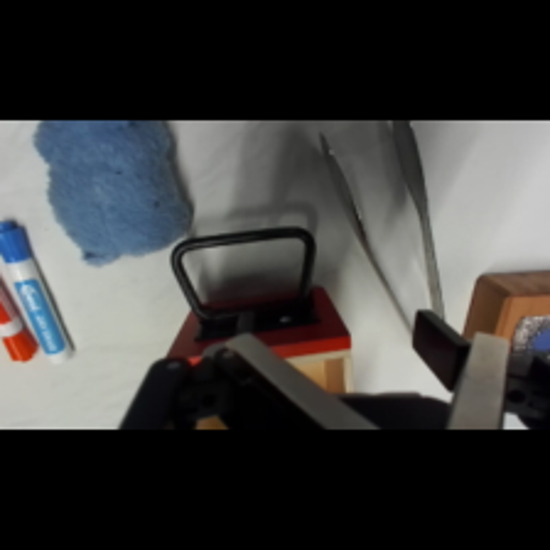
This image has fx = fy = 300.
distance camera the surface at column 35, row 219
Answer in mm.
223mm.
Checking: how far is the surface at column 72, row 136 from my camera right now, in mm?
162mm.
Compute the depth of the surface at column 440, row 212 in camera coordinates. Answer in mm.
242mm.
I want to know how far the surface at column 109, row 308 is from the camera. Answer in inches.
10.2in.
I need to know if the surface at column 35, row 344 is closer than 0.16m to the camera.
No.
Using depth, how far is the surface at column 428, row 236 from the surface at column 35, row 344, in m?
0.354m.
